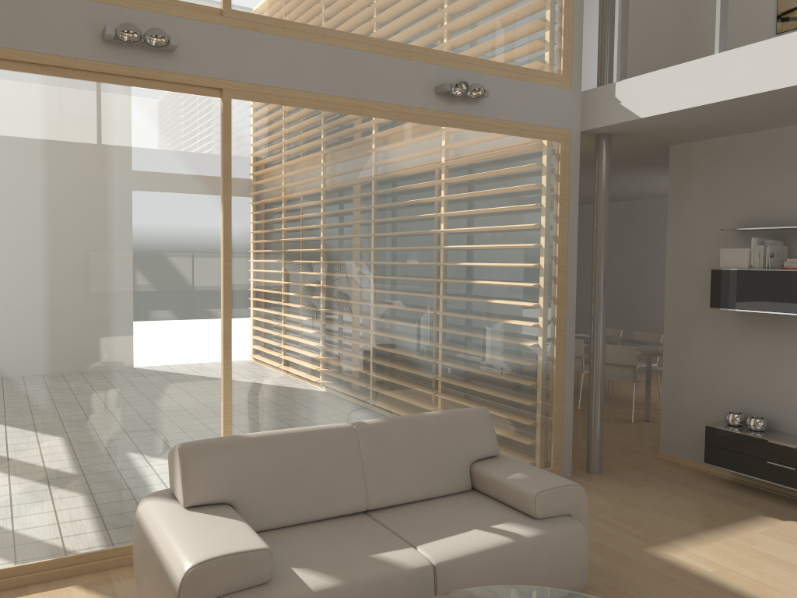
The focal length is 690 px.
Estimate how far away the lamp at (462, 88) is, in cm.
463.8
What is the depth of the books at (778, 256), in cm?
497.5
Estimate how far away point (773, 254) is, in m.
4.98
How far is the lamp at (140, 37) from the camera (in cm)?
359.5
